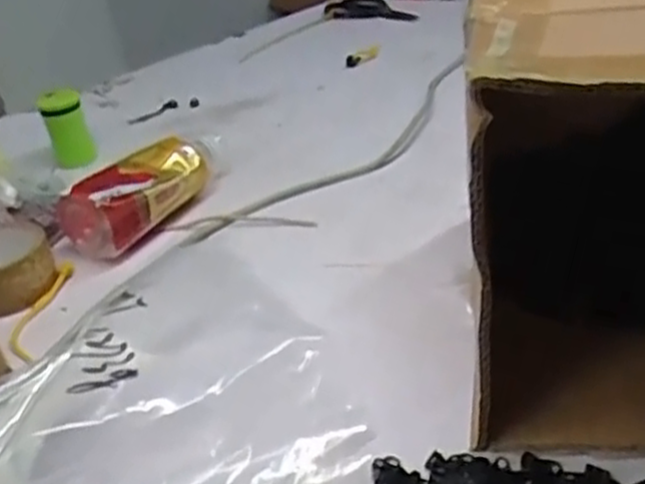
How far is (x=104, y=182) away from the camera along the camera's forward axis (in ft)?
2.372

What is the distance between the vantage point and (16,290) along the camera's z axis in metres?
0.665

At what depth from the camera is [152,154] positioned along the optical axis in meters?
0.754

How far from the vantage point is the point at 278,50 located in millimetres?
1083

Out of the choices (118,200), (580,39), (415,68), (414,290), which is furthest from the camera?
(415,68)

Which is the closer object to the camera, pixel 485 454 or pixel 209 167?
pixel 485 454

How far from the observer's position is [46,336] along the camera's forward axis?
0.641m

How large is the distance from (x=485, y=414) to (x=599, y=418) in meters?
0.072

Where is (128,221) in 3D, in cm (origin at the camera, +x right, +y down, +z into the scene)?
(-17.7, -1.8, 70.6)

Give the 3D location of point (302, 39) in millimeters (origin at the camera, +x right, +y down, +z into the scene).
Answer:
(-28, -290, 1102)

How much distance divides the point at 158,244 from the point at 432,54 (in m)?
0.530

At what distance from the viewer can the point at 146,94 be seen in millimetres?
1081

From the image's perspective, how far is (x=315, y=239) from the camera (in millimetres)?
703

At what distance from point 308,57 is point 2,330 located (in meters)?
0.601

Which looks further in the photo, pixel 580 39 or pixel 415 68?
pixel 415 68

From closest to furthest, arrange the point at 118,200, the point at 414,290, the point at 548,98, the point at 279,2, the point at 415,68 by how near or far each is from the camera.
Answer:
the point at 548,98 → the point at 414,290 → the point at 118,200 → the point at 415,68 → the point at 279,2

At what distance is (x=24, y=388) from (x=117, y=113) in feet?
1.807

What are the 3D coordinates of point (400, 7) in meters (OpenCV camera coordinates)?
(0.127, -0.382, 1.247)

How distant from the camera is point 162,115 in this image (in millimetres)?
1017

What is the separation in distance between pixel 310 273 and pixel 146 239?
184 mm

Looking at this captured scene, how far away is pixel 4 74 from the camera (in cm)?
210.6

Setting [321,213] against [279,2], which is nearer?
[321,213]

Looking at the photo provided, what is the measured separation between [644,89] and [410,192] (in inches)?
16.73
